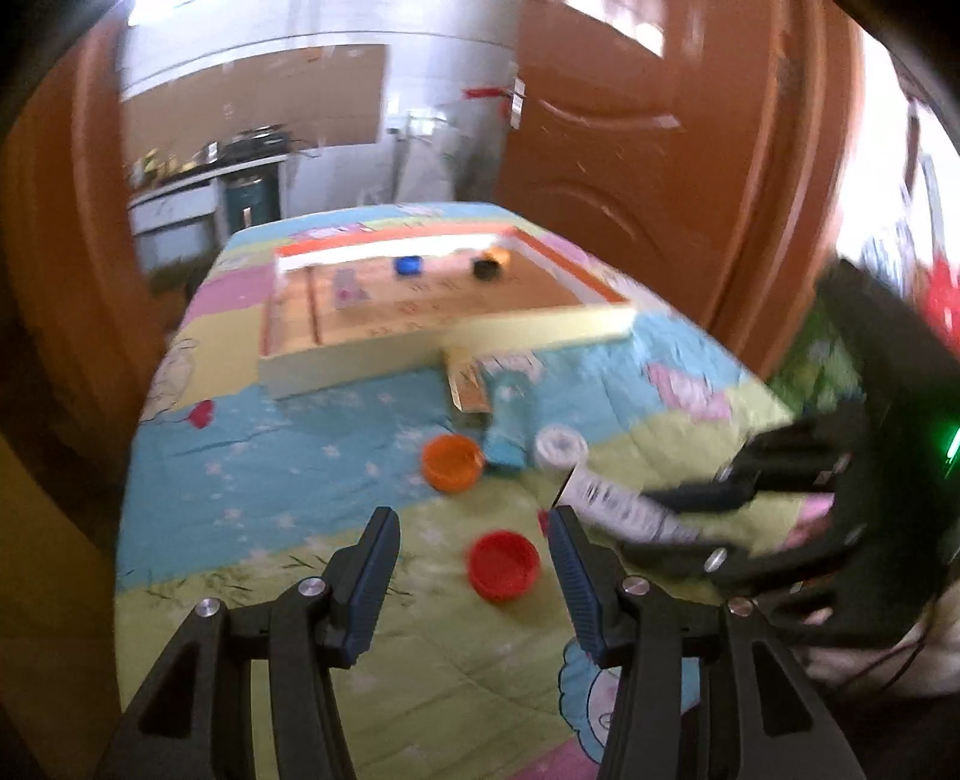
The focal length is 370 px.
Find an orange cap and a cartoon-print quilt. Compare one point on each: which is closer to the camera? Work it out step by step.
Orange cap: at (451, 459), depth ~ 18.6 cm
Cartoon-print quilt: at (245, 488), depth ~ 16.0 cm
Depths: 16.0 < 18.6
Closer to the camera: cartoon-print quilt
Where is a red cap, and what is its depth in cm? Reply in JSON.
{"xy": [501, 559], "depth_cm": 15.1}
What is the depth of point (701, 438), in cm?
22.8
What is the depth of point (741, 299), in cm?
53.2
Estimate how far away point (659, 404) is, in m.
0.249
